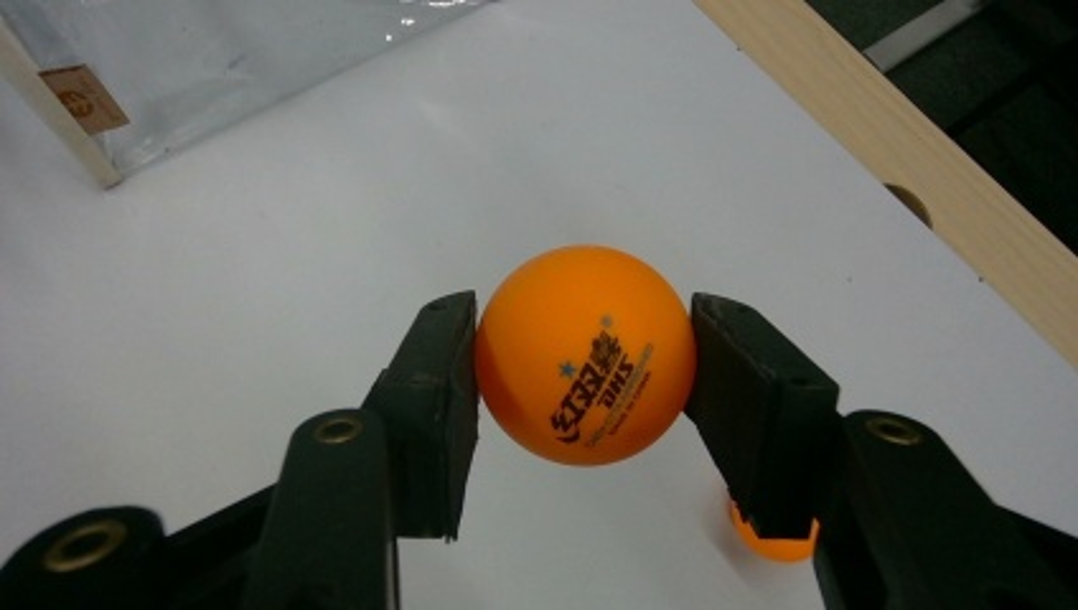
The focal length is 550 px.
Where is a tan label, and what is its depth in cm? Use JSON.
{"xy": [80, 92], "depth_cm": 23.9}
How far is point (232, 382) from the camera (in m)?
0.252
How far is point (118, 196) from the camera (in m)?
0.274
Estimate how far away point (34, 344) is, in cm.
24.7
